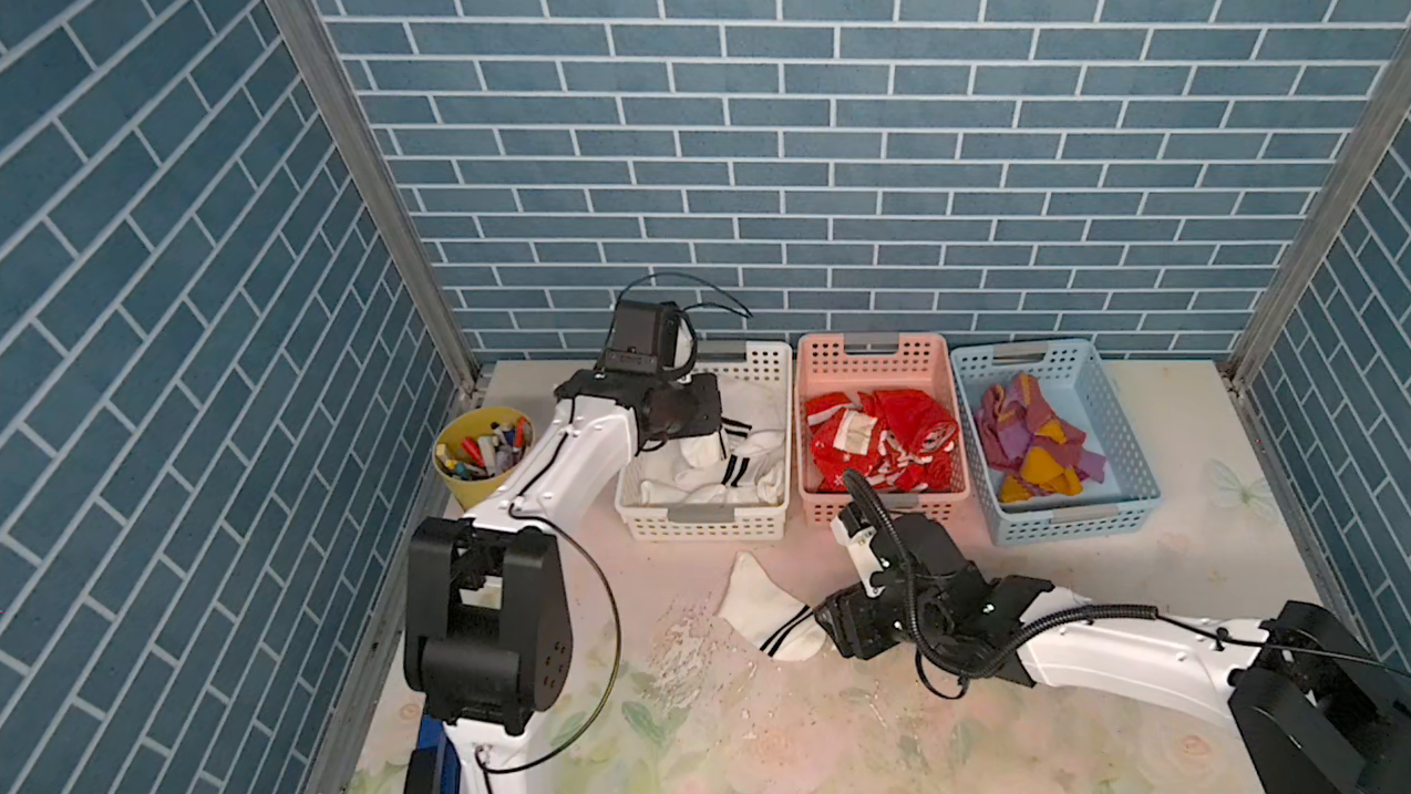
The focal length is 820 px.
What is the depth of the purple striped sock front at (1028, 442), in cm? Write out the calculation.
Actual span: about 17.8 cm
Edges: (990, 386), (1065, 499)
Apparent span = sqrt((1065 - 990)^2 + (499 - 386)^2) = 136 px
Depth = focal length * actual span / apparent span = 820 * 17.8 / 136 = 107.3 cm
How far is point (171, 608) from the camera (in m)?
0.703
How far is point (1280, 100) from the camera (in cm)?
94.8
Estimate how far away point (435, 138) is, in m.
0.973
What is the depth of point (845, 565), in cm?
102.9
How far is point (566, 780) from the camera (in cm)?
85.7
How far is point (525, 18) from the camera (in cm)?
87.4
